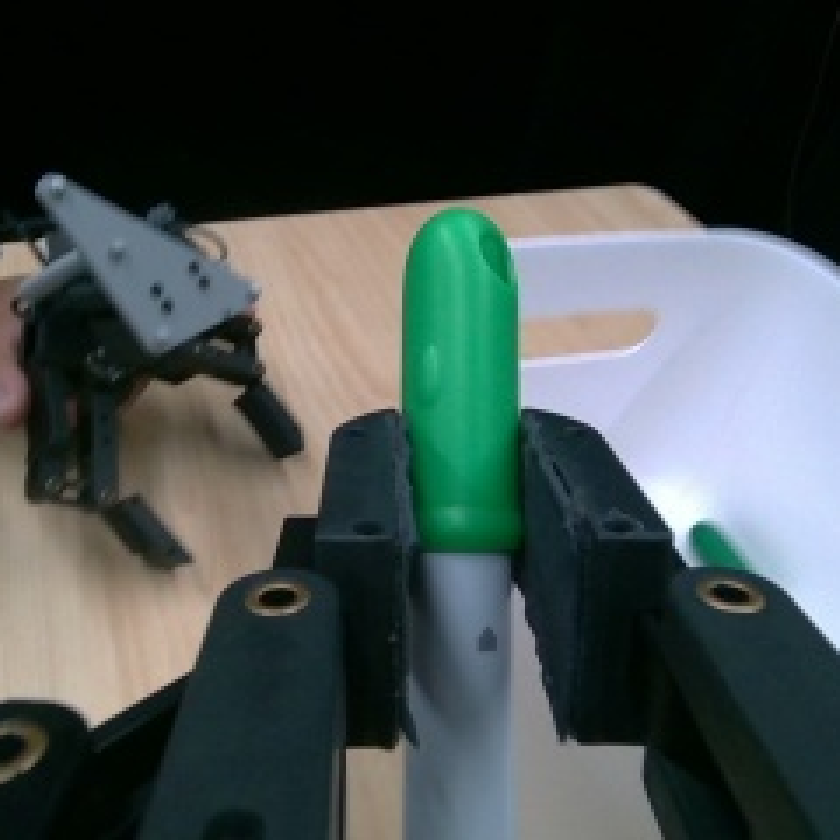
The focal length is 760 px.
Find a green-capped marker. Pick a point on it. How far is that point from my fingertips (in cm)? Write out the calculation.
Where the fingertips would meet: pixel (457, 465), depth ≈ 11.2 cm
Green-capped marker: pixel (460, 421), depth ≈ 10.2 cm
Forward = object depth - fingertip depth = 10.2 - 11.2 = -1.0 cm
Right of the fingertips ≈ 0.0 cm
Down from the fingertips ≈ -0.6 cm
Distance = √(forward² + right² + down²) = √((-1.0)² + 0.0² + (-0.6)²) = 1.2 cm
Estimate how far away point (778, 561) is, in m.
0.352
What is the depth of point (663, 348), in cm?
35.8
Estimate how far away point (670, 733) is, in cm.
6.9
